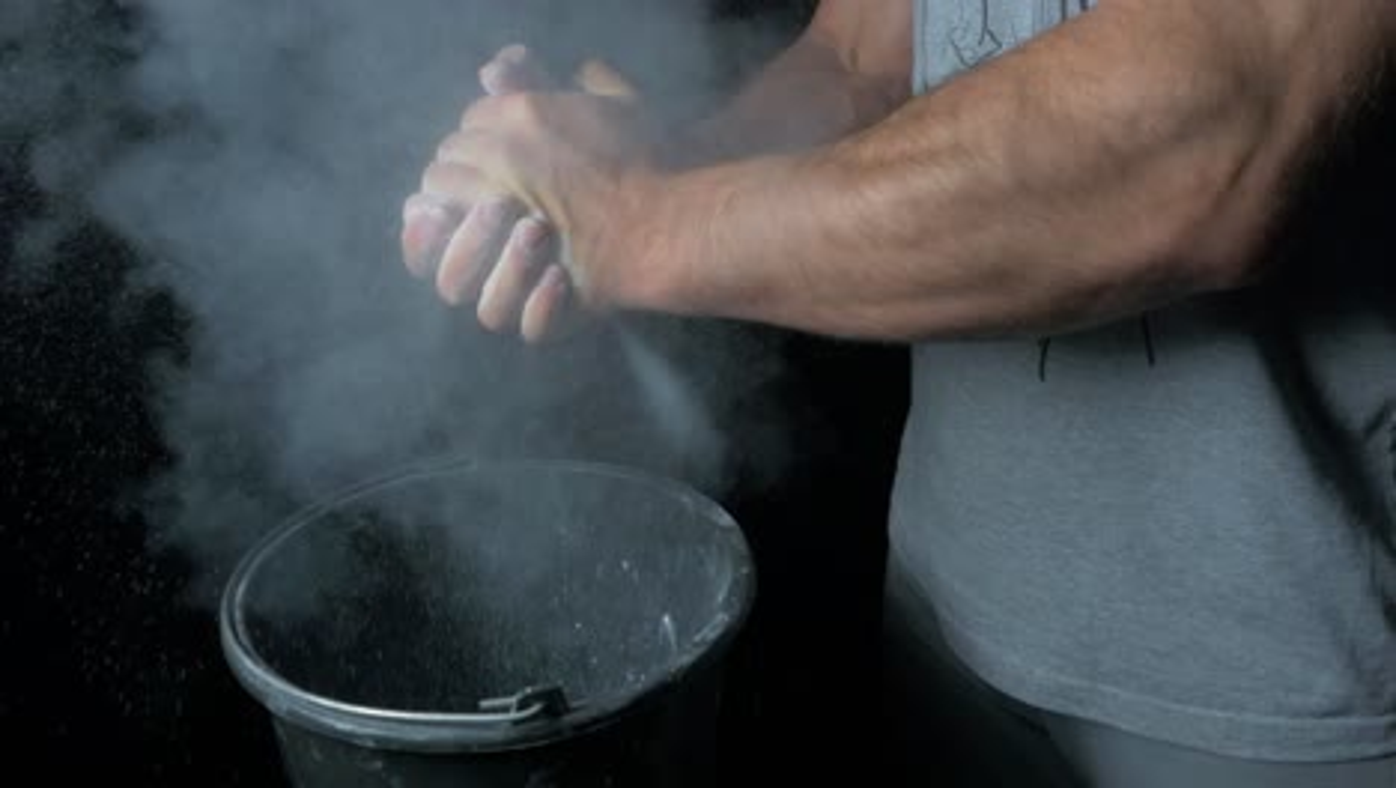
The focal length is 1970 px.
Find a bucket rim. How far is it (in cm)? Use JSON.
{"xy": [505, 720], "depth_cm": 107.6}
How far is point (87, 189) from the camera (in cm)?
138.1
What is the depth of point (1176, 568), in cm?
120.6
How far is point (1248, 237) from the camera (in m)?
1.00
